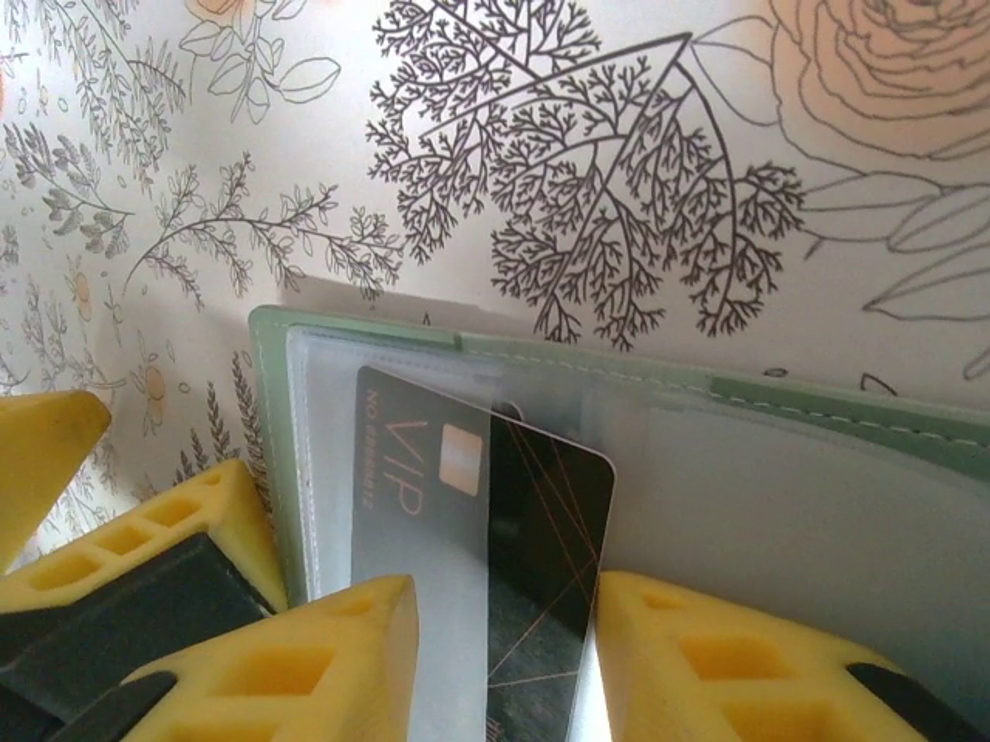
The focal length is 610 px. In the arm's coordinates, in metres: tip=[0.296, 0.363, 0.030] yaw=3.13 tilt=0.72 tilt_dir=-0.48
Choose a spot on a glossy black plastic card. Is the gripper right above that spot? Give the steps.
Glossy black plastic card: pixel (509, 524)
Going straight down, the gripper lands at: (550, 570)
Gap right in the picture ≈ -0.008 m
Gap up in the picture ≈ 0.007 m
Picture right, in the arm's axes = (cos(yaw), sin(yaw)) = (cos(3.13), sin(3.13)) = (-1.000, 0.012)
Picture up, in the arm's axes = (-sin(yaw), cos(yaw)) = (-0.012, -1.000)
Move = gap right × picture right + gap up × picture up = -0.008 × (-1.000, 0.012) + 0.007 × (-0.012, -1.000) = (0.008, -0.007) m
Goal = tip + move = (0.296, 0.363) + (0.008, -0.007) = (0.304, 0.356) m
Distance to move = √(0.008² + (-0.007)²) = 0.011 m
Lined up (within 0.02 m)? 0.011 < 0.02, so yes
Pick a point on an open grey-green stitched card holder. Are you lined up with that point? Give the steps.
Open grey-green stitched card holder: pixel (806, 411)
Going straight down, the gripper lands at: (550, 570)
Gap right in the picture ≈ 0.039 m
Gap up in the picture ≈ 0.031 m
Picture right, in the arm's axes = (cos(yaw), sin(yaw)) = (cos(3.13), sin(3.13)) = (-1.000, 0.012)
Picture up, in the arm's axes = (-sin(yaw), cos(yaw)) = (-0.012, -1.000)
Move = gap right × picture right + gap up × picture up = 0.039 × (-1.000, 0.012) + 0.031 × (-0.012, -1.000) = (-0.039, -0.031) m
Goal = tip + move = (0.296, 0.363) + (-0.039, -0.031) = (0.257, 0.332) m
Distance to move = √((-0.039)² + (-0.031)²) = 0.050 m
Lined up (within 0.02 m)? 0.050 ≥ 0.02, so no
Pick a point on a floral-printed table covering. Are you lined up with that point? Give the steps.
Floral-printed table covering: pixel (509, 187)
Going straight down, the gripper lands at: (550, 570)
Gap right in the picture ≈ -0.008 m
Gap up in the picture ≈ 0.065 m
Picture right, in the arm's axes = (cos(yaw), sin(yaw)) = (cos(3.13), sin(3.13)) = (-1.000, 0.012)
Picture up, in the arm's axes = (-sin(yaw), cos(yaw)) = (-0.012, -1.000)
Move = gap right × picture right + gap up × picture up = -0.008 × (-1.000, 0.012) + 0.065 × (-0.012, -1.000) = (0.007, -0.065) m
Goal = tip + move = (0.296, 0.363) + (0.007, -0.065) = (0.303, 0.298) m
Distance to move = √(0.007² + (-0.065)²) = 0.065 m
Lined up (within 0.02 m)? 0.065 ≥ 0.02, so no
